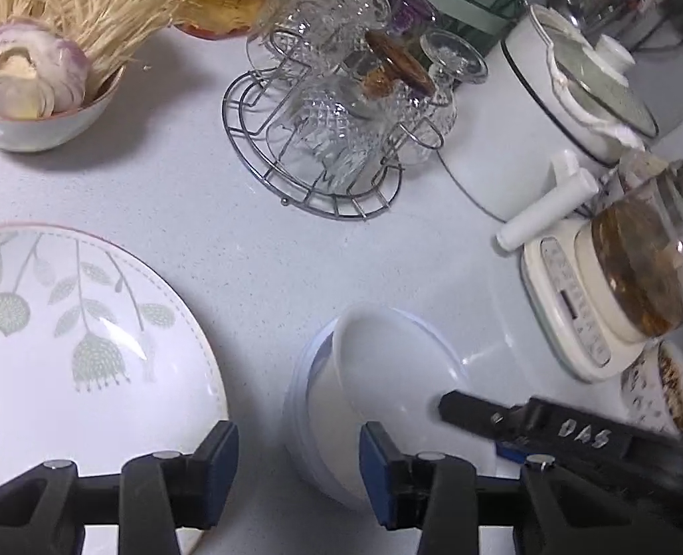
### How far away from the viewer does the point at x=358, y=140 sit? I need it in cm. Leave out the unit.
32.2

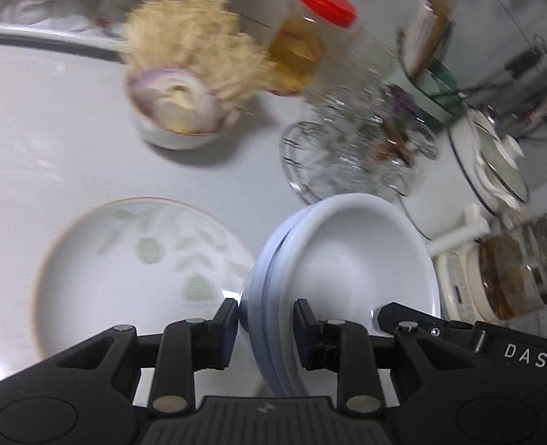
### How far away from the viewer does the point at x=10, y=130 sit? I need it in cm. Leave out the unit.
24.2

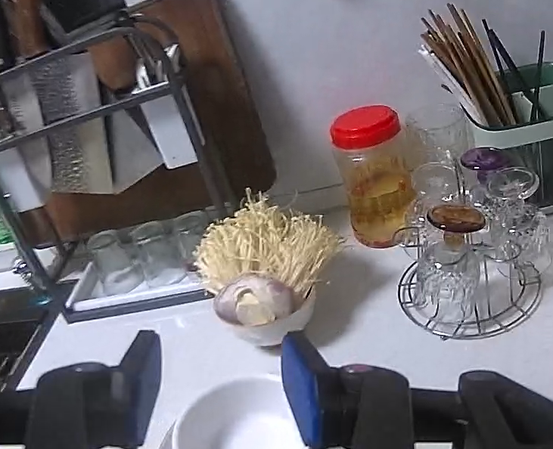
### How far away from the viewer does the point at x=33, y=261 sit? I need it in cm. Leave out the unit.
72.6

